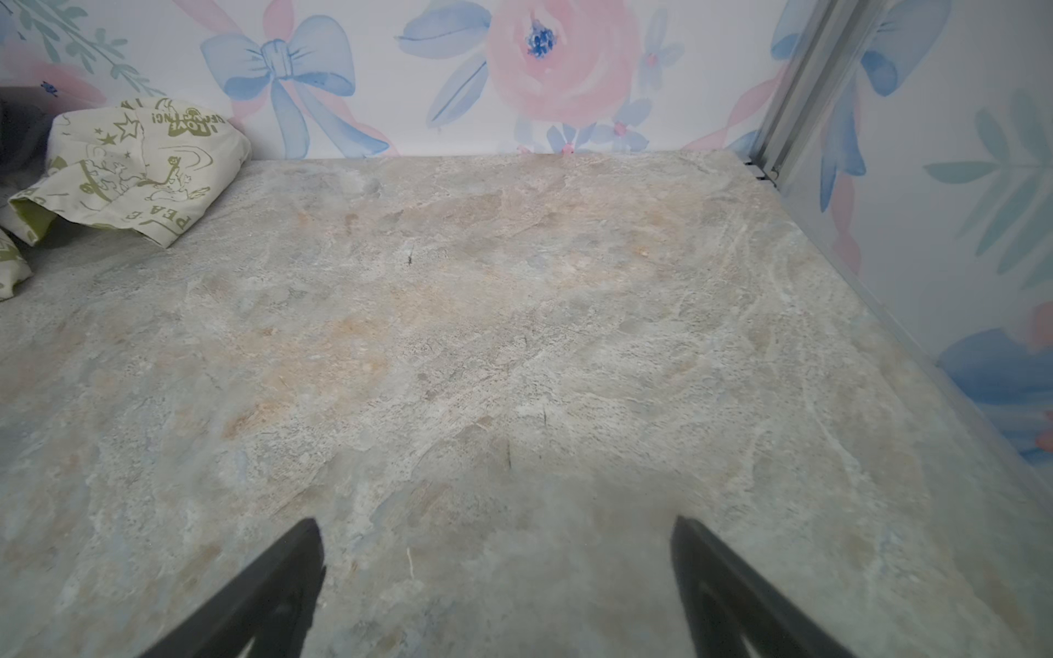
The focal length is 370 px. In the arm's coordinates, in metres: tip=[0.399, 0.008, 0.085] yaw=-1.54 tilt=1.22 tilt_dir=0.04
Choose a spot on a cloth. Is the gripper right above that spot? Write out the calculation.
Cloth: pixel (144, 160)
Going straight down, the gripper lands at: (500, 596)
Offset right in the image ≈ -0.309 m
Offset up in the image ≈ 0.295 m
Image right, in the arm's axes = (cos(yaw), sin(yaw)) = (cos(-1.54), sin(-1.54)) = (0.031, -1.000)
Image up, in the arm's axes = (-sin(yaw), cos(yaw)) = (1.000, 0.031)
Move = offset right × image right + offset up × image up = -0.309 × (0.031, -1.000) + 0.295 × (1.000, 0.031) = (0.285, 0.318) m
Target = tip + move = (0.399, 0.008) + (0.285, 0.318) = (0.684, 0.326) m
Distance to move = √(0.285² + 0.318²) = 0.427 m
Lined up (within 0.02 m)? 0.427 ≥ 0.02, so no
